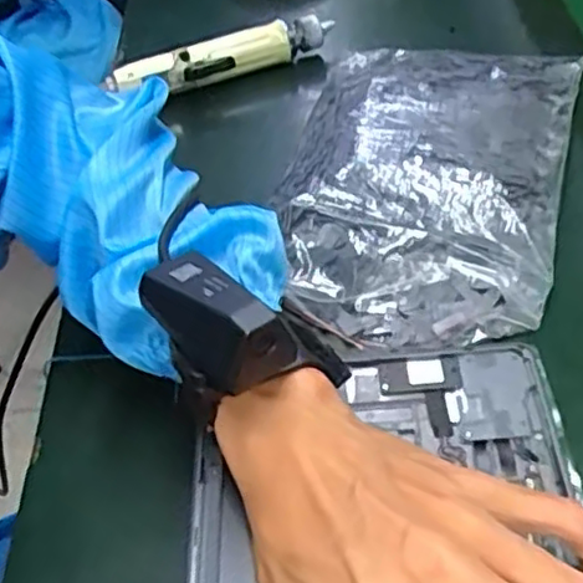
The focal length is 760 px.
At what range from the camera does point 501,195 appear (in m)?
0.47

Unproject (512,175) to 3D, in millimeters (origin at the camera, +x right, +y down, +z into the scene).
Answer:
(138, -72, 473)

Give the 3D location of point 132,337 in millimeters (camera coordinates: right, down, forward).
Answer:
(-74, 21, 354)

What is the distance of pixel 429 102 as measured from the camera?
523 mm

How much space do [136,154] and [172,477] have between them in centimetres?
17.5

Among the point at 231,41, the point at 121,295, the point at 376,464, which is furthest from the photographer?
the point at 231,41

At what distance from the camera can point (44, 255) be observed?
15.56 inches

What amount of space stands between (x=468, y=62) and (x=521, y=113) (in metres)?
0.07

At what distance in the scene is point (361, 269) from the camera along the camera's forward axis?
1.455ft

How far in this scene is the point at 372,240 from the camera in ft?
1.45

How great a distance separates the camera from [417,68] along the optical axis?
56.4 centimetres

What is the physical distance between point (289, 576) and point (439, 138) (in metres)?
0.31

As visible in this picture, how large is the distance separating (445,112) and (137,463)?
0.982 feet

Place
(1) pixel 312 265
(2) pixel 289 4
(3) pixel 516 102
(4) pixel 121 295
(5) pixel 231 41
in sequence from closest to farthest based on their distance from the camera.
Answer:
(4) pixel 121 295
(1) pixel 312 265
(3) pixel 516 102
(5) pixel 231 41
(2) pixel 289 4

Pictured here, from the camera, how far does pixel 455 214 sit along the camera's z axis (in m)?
0.46

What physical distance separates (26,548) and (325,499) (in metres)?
0.17

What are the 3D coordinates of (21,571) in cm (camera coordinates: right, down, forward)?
(-12.9, 13.3, 36.9)

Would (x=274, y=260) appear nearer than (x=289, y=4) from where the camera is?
Yes

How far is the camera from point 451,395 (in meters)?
0.38

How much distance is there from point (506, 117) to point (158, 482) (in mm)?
319

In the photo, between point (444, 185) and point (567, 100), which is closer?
point (444, 185)

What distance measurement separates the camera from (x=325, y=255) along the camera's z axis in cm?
45.8

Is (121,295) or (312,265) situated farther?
(312,265)
